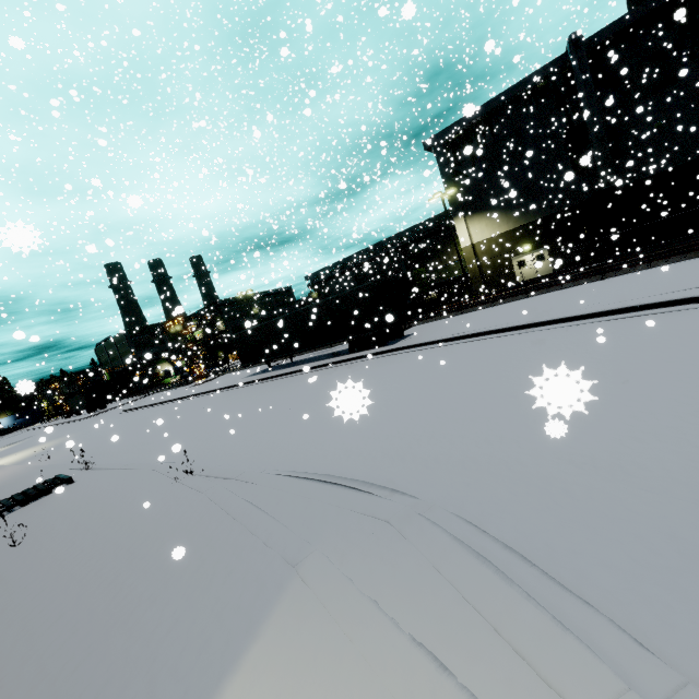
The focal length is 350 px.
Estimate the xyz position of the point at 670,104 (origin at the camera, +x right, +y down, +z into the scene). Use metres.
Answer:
(22.33, -17.08, 24.34)

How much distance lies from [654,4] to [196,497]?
37.8m

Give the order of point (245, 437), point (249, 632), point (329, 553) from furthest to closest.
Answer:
point (245, 437), point (329, 553), point (249, 632)

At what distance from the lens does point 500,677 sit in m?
2.18

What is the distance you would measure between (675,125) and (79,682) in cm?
3802

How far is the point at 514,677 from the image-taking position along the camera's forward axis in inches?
84.8

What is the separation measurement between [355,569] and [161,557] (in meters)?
3.20

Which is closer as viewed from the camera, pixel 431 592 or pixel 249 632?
pixel 431 592

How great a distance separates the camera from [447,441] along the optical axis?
20.2 ft

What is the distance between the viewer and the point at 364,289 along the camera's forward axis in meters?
19.3

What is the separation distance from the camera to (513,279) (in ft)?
109

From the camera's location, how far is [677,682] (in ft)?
6.70

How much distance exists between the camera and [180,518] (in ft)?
19.9

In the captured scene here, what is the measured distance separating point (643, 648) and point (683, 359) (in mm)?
6024

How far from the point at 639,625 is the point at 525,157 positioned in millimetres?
35724

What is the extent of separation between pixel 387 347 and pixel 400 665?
54.3ft

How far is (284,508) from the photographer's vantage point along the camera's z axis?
16.9 ft

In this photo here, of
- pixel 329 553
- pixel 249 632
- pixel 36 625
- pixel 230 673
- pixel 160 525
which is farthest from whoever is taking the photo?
pixel 160 525

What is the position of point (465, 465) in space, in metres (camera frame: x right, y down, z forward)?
(1.73, 1.73, 5.18)

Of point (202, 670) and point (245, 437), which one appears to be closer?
point (202, 670)

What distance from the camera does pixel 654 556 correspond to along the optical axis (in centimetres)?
289

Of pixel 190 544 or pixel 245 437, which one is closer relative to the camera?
pixel 190 544

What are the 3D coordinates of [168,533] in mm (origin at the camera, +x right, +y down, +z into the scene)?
(-2915, 2968, 5637)
